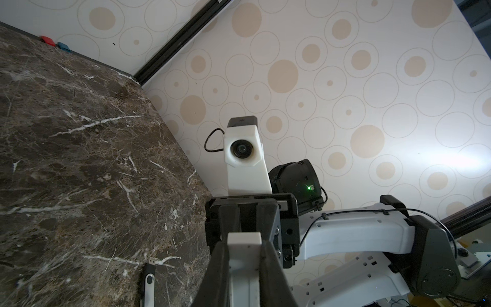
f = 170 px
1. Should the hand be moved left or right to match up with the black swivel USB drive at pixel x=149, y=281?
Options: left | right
left
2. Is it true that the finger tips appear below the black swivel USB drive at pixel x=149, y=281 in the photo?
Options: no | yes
no
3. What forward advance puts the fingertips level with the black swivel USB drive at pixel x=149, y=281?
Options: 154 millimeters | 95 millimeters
95 millimeters
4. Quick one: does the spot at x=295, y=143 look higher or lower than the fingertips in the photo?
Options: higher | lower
higher
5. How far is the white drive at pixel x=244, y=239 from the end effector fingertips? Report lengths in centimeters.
1.1 centimeters
